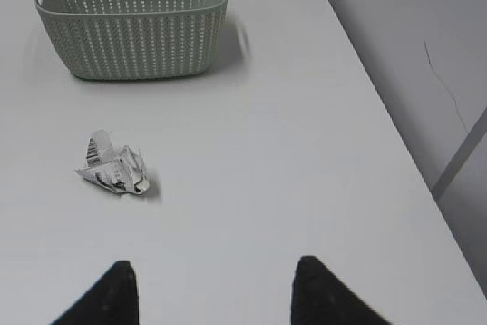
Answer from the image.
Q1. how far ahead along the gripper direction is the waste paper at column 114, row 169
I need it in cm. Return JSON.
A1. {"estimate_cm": 30.3}

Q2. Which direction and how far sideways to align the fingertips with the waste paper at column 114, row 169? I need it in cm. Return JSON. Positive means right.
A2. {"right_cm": -9.3}

